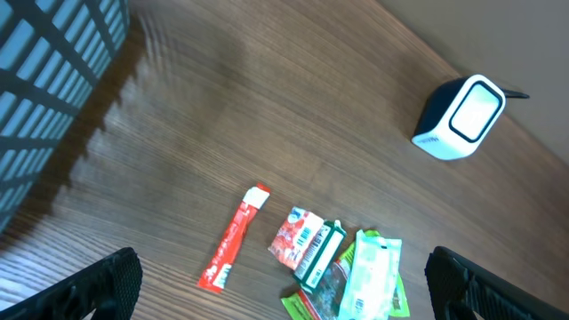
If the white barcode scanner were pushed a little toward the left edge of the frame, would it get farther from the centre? No
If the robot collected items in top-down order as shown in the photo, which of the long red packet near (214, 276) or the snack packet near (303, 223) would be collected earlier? The snack packet
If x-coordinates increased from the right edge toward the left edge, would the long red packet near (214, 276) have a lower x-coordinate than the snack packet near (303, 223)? No
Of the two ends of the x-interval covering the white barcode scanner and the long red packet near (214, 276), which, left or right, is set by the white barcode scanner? Right
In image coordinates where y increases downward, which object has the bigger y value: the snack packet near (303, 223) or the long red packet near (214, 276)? The long red packet
